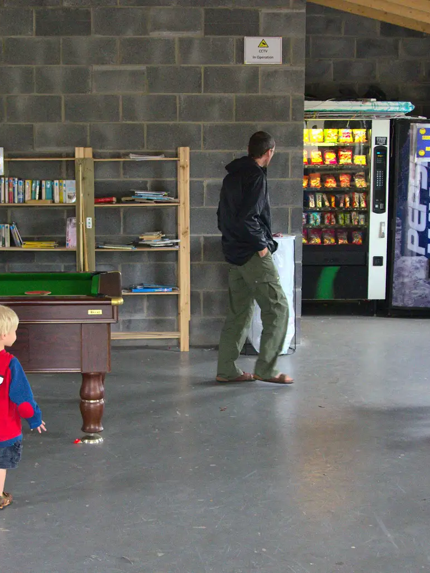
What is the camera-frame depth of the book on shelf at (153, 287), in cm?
730.9
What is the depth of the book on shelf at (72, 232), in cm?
727.0
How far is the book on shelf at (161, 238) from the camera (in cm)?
724.6
